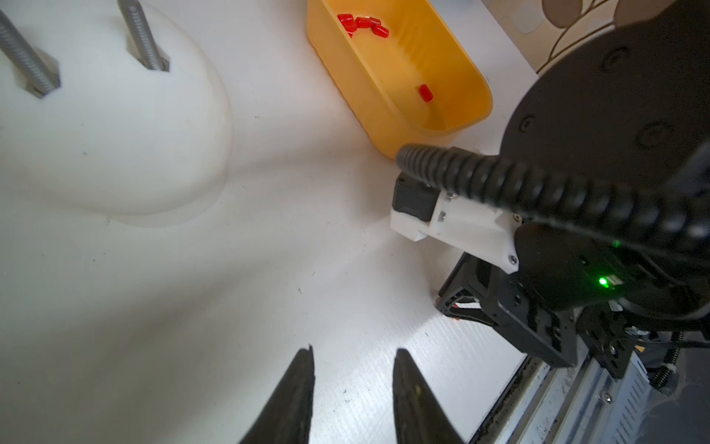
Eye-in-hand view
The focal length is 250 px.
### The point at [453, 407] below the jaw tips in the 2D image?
Yes.

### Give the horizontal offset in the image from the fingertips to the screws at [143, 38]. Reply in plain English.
The side offset from the fingertips to the screws at [143, 38] works out to 9.4 centimetres left.

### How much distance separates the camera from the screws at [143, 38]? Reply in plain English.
The camera is separated from the screws at [143, 38] by 11.0 centimetres.

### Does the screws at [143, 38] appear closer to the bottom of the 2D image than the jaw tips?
No.

